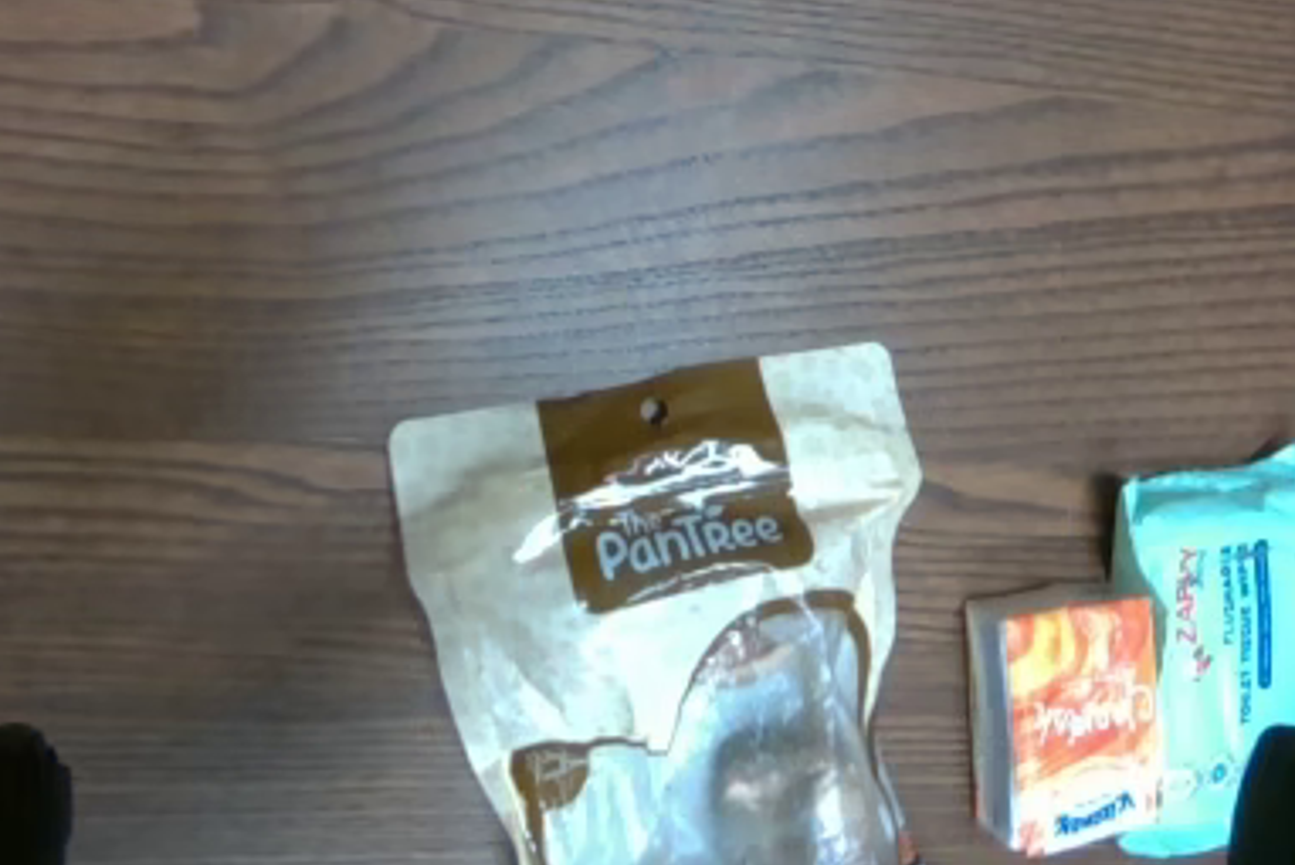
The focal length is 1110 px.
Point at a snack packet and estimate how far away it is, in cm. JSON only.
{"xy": [645, 520], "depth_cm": 31.0}
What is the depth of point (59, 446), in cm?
29.9
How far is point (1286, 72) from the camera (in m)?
0.37
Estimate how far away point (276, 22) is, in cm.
30.5
